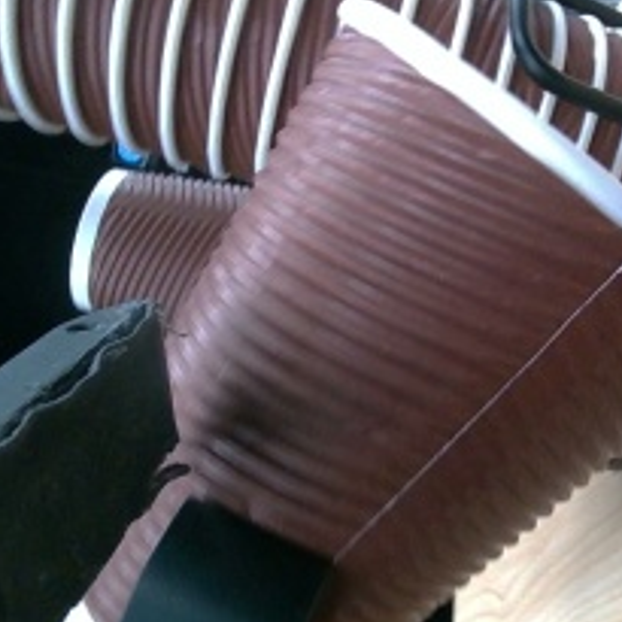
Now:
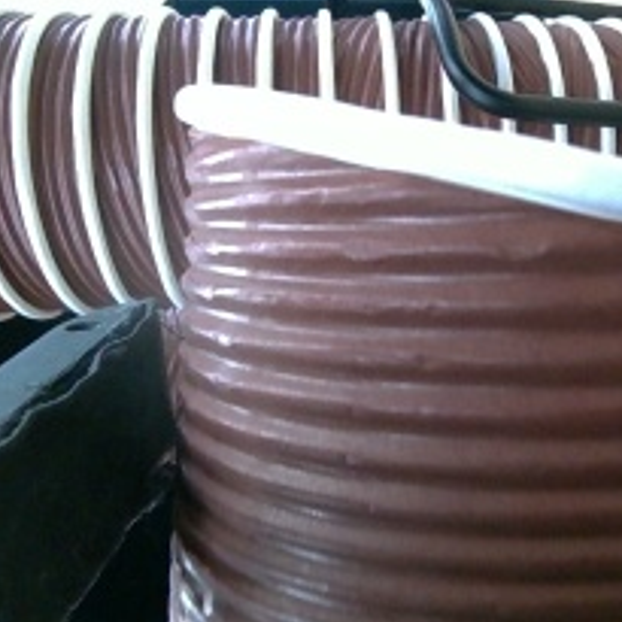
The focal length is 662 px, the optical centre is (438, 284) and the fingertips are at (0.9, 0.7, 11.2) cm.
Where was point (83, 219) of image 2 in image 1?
[160, 65]
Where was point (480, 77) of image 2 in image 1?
[539, 51]
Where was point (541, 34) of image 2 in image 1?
[599, 36]
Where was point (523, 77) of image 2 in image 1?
[573, 63]
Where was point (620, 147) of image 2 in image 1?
out of view
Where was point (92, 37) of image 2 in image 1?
out of view
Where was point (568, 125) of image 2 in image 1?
[599, 117]
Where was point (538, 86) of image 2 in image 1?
[583, 75]
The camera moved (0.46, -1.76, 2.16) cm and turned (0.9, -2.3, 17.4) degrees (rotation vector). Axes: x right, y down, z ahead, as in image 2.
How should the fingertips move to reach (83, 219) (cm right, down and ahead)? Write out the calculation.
In image 1: (160, 65)
Lens distortion: small
Without the rotation = (160, 65) rotated by (-0.9, 2.3, -17.4) degrees = (142, 167)
Disparity in x = 142 − 83 = 59 px
Pixels from centre = 142 − 438 = -296 px
Depth = (focal length × move right − pixels from centre × move ahead) ÷ disparity = (662 × 0.46 − (-296) × 2.16) ÷ 59 = (304.52 − (-639.36)) ÷ 59 = 943.88 ÷ 59 = 16.0 cm
Right of the camera = (x − centre x) × depth ÷ focal length = (83 − 438) × 16.0 ÷ 662 = -8.6 cm
Down from the camera = (y − centre y) × depth ÷ focal length = (219 − 284) × 16.0 ÷ 662 = -1.6 cm
Offset = (right, down, depth) − fingertips = (-8.6, -1.6, 16.0) − (0.9, 0.7, 11.2) = (-9.5, -2.3, 4.8) cm
Between the fingers? no
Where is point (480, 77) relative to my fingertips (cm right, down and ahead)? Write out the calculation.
In image 1: (539, 51)
Lens distortion: small
Without the rotation = (539, 51) rotated by (-0.9, 2.3, -17.4) degrees = (492, 38)
Disparity in y = 38 − 77 = -39 px
Pixels from centre = 38 − 284 = -246 px
Depth = (focal length × move down − pixels from centre × move ahead) ÷ disparity = (662 × (-1.76) − (-246) × 2.16) ÷ (-39) = (-1165.12 − (-531.36)) ÷ (-39) = -633.76 ÷ (-39) = 16.3 cm
Right of the camera = (x − centre x) × depth ÷ focal length = (480 − 438) × 16.3 ÷ 662 = 1.0 cm
Down from the camera = (y − centre y) × depth ÷ focal length = (77 − 284) × 16.3 ÷ 662 = -5.1 cm
Offset = (right, down, depth) − fingertips = (1.0, -5.1, 16.3) − (0.9, 0.7, 11.2) = (0.1, -5.8, 5.1) cm
Between the fingers? no
